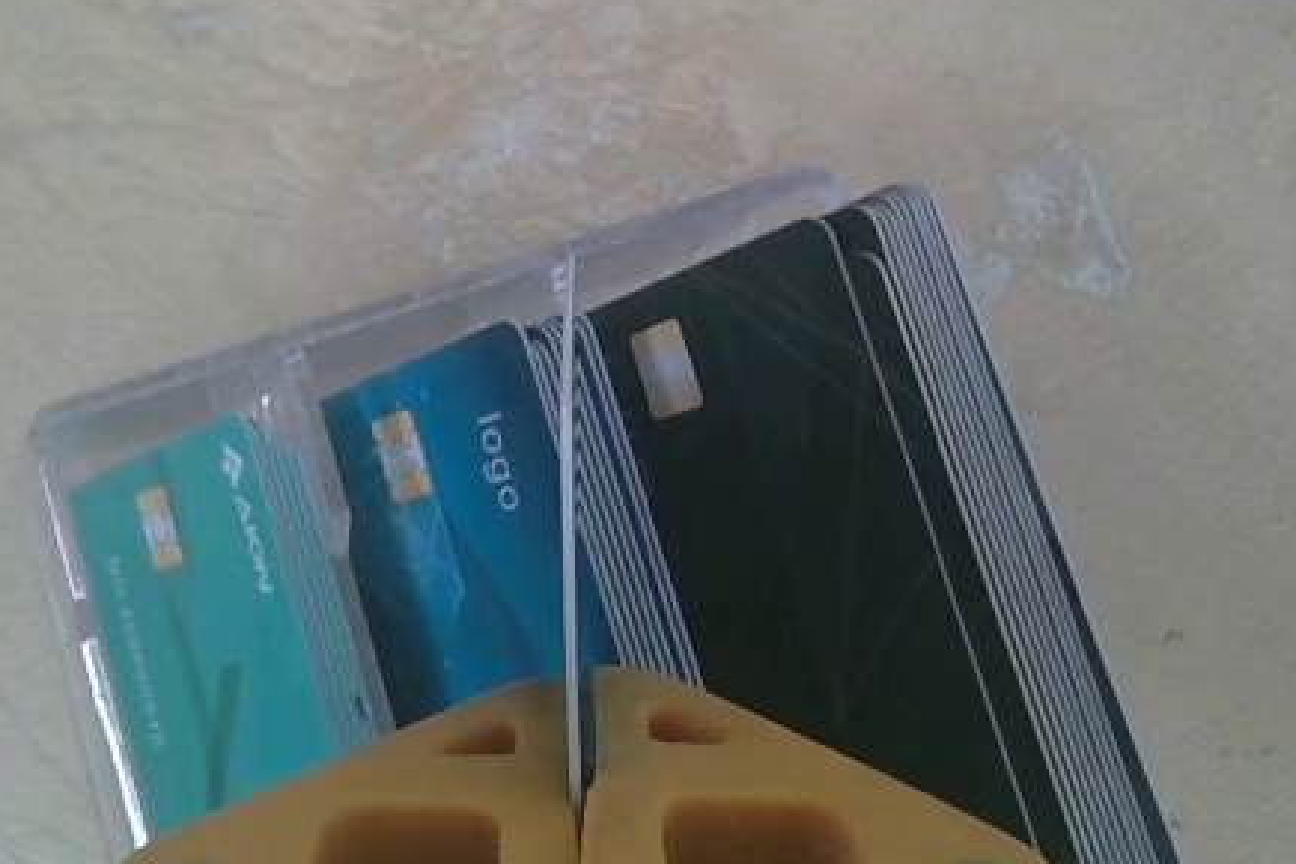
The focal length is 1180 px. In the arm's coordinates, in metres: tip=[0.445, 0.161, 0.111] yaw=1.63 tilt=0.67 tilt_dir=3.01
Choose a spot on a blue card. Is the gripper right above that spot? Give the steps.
Blue card: at (445, 442)
Where the gripper would land: (540, 674)
Gap right in the picture ≈ -0.010 m
Gap up in the picture ≈ 0.027 m
Picture right, in the arm's axes = (cos(yaw), sin(yaw)) = (cos(1.63), sin(1.63)) = (-0.059, 0.998)
Picture up, in the arm's axes = (-sin(yaw), cos(yaw)) = (-0.998, -0.059)
Move = gap right × picture right + gap up × picture up = -0.010 × (-0.059, 0.998) + 0.027 × (-0.998, -0.059) = (-0.026, -0.012) m
Goal = tip + move = (0.445, 0.161) + (-0.026, -0.012) = (0.419, 0.149) m
Length of the move = √((-0.026)² + (-0.012)²) = 0.029 m
Lined up (within 0.02 m)? 0.029 ≥ 0.02, so no
